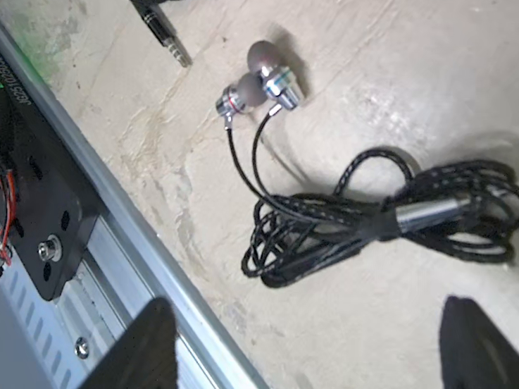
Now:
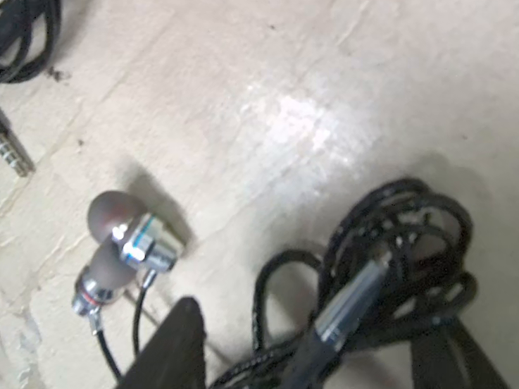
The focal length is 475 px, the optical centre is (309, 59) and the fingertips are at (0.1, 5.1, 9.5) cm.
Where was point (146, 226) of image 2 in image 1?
[284, 75]
